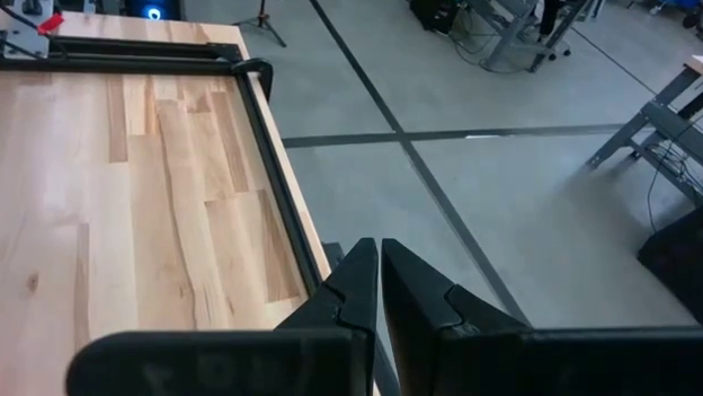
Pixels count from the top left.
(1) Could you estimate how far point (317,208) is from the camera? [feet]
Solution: 5.5
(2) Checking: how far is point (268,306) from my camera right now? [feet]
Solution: 1.4
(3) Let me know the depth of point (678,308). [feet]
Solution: 6.3
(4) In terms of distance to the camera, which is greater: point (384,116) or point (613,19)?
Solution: point (613,19)
